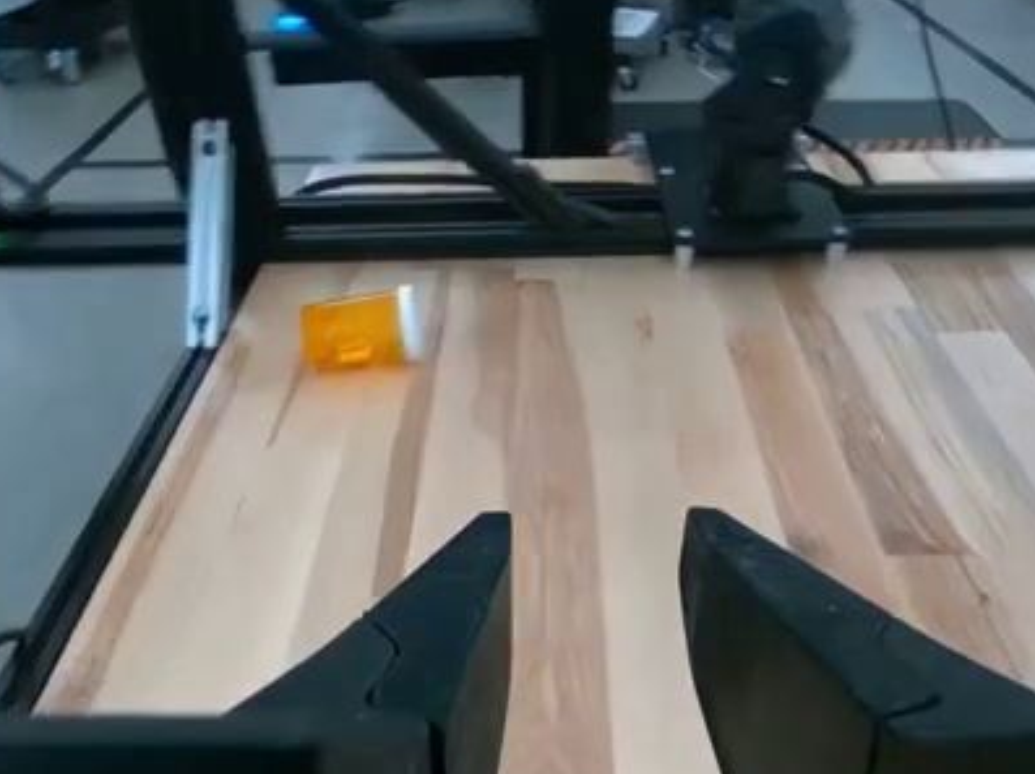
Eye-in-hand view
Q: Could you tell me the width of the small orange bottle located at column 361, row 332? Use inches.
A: My estimate is 1.7 in.
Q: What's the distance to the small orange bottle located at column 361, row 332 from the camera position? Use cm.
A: Close to 50.3 cm.
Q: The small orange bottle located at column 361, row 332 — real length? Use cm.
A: That's around 7.1 cm.
